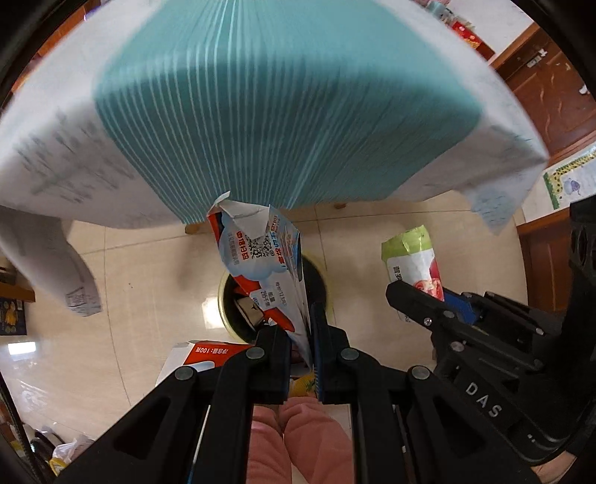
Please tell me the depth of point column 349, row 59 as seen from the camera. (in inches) That's 2.9 inches.
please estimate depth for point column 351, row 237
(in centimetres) 77.1 centimetres from the camera.
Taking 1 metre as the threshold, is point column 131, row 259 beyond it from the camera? No
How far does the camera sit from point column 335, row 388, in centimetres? 6.4 centimetres.
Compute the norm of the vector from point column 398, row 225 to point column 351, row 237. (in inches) Roughly 8.6 inches in a straight line.
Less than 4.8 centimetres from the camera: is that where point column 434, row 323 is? No
